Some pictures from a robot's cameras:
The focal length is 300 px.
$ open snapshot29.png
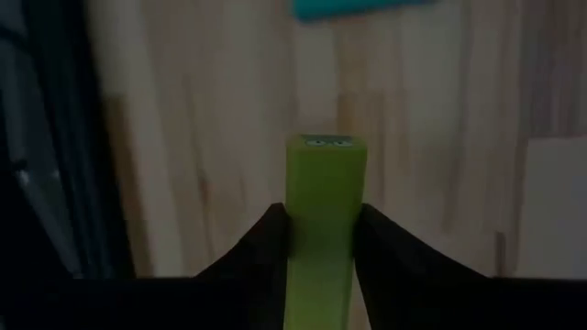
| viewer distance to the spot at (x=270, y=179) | 181 millimetres |
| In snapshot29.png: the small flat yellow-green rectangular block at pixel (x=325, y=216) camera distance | 92 millimetres |
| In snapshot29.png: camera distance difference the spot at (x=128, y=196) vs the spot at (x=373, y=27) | 52 millimetres |
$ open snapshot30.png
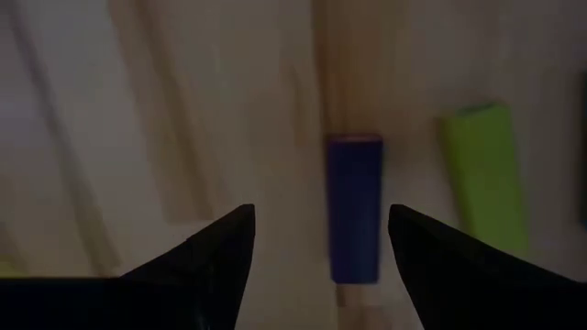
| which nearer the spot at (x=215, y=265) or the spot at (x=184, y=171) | the spot at (x=215, y=265) |
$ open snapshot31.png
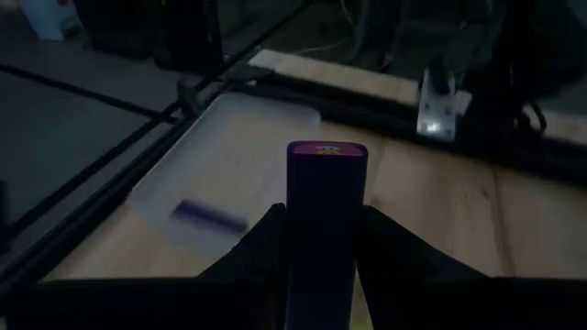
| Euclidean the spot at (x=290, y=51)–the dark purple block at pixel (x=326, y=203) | 2554 millimetres |
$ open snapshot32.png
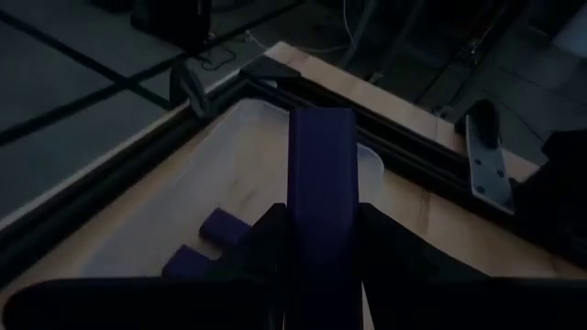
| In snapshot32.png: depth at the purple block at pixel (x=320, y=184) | 93 millimetres |
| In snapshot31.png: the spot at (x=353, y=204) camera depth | 92 millimetres |
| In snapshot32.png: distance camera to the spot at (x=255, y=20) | 2494 millimetres |
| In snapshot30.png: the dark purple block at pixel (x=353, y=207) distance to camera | 144 millimetres |
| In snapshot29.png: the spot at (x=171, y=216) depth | 202 millimetres |
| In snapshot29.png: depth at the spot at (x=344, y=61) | 160 millimetres |
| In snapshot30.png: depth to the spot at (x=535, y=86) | 126 millimetres |
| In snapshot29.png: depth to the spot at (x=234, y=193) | 189 millimetres |
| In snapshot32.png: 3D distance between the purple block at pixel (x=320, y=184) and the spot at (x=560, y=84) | 4478 millimetres |
